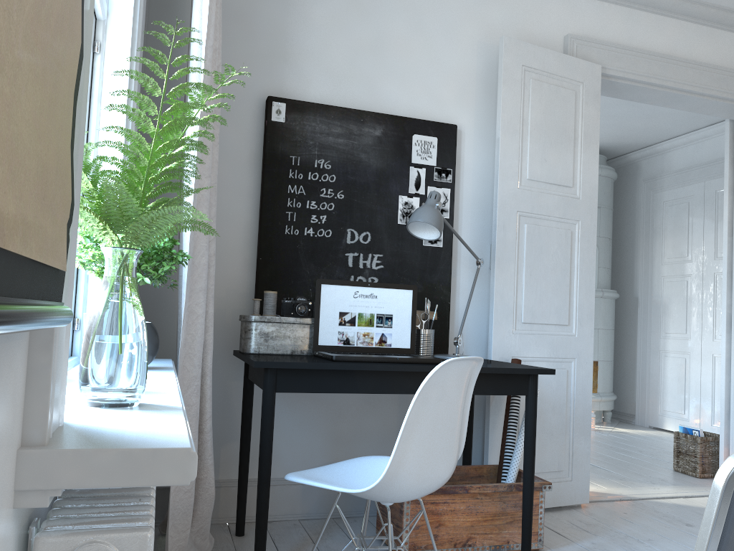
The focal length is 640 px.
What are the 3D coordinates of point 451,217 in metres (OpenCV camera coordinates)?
(0.42, -0.35, 3.14)

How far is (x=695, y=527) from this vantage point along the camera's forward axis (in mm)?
3042

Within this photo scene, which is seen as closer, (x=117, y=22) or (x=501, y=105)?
(x=117, y=22)

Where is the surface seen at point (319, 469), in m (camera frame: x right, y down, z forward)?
(-0.15, 0.57, 2.00)

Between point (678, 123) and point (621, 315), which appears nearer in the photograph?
point (678, 123)

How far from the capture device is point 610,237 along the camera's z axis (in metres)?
6.51

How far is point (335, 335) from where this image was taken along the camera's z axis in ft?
8.52

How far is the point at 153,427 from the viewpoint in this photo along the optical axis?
0.85 m

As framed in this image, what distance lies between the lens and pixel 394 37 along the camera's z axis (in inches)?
124

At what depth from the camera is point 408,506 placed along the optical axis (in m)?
2.44

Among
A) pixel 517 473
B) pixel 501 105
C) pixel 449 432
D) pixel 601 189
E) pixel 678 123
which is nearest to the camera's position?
pixel 449 432

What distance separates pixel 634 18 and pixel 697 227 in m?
2.87

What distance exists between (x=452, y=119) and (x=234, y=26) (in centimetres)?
114

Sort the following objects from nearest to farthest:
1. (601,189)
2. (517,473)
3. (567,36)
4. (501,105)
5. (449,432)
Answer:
(449,432) → (517,473) → (501,105) → (567,36) → (601,189)

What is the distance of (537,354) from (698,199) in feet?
12.0

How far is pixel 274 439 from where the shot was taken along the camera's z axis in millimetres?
2889

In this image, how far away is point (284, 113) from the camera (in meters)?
2.90

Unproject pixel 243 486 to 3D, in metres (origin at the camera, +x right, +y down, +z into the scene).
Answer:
(-0.51, 0.82, 2.63)

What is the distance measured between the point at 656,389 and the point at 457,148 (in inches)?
163

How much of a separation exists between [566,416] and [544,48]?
74.3 inches

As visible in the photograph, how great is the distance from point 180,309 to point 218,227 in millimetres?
655

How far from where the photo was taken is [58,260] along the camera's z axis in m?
0.60

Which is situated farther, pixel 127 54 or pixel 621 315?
pixel 621 315
